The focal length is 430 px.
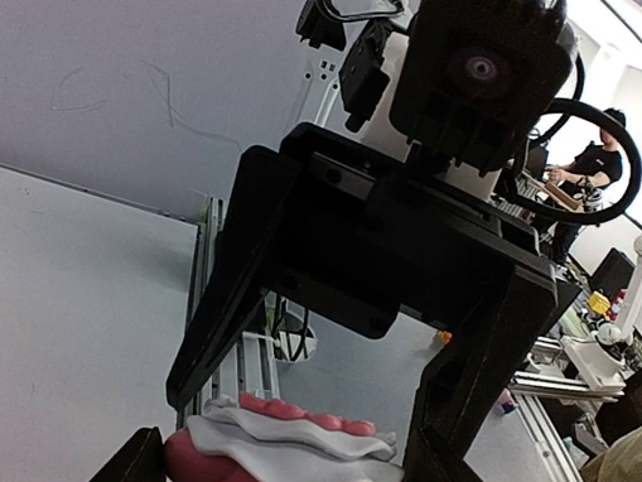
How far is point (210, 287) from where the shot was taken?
0.115 m

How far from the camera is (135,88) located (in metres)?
0.602

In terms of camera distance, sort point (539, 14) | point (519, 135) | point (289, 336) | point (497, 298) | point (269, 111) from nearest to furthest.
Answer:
point (539, 14) < point (519, 135) < point (497, 298) < point (289, 336) < point (269, 111)

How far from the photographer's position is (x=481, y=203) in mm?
155

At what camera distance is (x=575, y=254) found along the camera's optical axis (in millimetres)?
4855

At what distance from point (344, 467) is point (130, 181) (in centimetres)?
70.3

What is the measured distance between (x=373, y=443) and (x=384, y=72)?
209 millimetres

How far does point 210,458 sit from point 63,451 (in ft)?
1.091

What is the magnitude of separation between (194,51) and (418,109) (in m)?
0.584

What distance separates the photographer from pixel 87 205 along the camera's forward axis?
0.602 meters

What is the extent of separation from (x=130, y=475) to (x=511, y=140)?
0.120 metres

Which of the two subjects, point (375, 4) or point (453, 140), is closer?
point (453, 140)

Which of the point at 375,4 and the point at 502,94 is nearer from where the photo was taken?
the point at 502,94

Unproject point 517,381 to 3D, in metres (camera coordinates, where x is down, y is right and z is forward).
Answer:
(0.239, 0.339, 0.660)

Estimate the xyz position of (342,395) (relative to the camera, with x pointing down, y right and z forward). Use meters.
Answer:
(0.192, 0.028, 0.512)

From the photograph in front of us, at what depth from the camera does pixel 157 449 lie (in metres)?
0.087

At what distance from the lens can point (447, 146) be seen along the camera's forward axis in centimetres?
11.8

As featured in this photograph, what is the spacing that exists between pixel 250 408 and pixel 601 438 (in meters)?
1.626

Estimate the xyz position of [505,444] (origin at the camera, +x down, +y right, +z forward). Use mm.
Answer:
(299, 276, 549)

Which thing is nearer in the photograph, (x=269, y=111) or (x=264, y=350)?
(x=264, y=350)

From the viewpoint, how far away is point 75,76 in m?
0.567

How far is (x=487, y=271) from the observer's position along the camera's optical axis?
13.6cm

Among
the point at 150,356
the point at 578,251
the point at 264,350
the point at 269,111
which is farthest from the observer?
the point at 578,251
